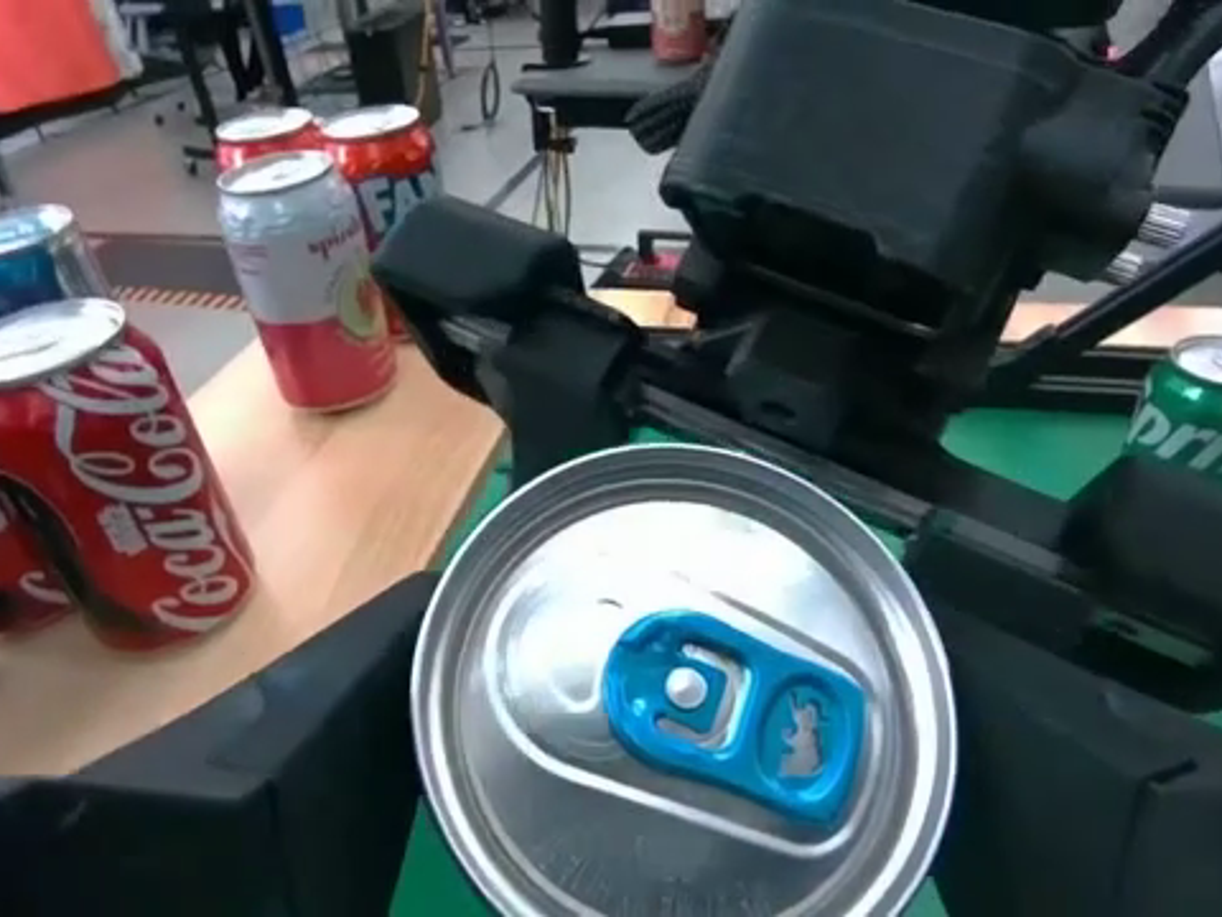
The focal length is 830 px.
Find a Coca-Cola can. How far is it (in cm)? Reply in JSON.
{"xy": [72, 419], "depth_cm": 25.1}
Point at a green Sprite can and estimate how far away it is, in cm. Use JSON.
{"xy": [1215, 403], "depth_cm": 43.2}
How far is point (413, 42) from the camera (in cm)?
402.7
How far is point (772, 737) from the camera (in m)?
0.079
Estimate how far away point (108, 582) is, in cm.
28.6
